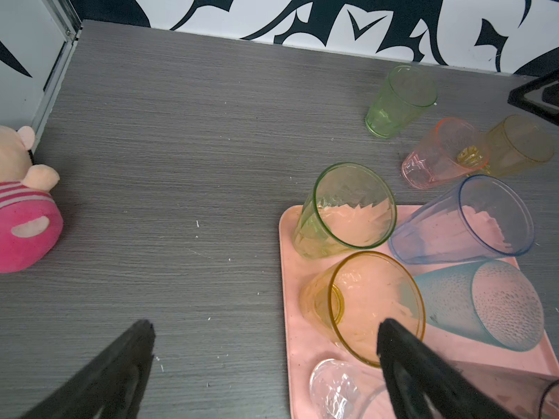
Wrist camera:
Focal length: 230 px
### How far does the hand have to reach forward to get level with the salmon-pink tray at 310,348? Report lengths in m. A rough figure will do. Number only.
0.13

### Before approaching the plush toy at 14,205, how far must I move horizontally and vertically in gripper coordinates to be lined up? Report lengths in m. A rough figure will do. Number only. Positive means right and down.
[-0.26, 0.03]

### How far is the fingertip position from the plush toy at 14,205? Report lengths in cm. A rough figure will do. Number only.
31

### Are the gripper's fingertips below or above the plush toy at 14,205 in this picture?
below

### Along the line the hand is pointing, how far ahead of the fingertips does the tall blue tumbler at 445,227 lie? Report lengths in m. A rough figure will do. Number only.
0.16

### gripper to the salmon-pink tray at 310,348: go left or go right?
right

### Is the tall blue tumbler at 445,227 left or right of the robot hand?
right

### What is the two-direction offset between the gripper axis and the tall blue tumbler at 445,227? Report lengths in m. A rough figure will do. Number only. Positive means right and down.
[0.21, 0.05]

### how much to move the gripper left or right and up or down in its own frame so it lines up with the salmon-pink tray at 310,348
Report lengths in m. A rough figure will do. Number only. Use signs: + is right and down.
[0.06, 0.20]

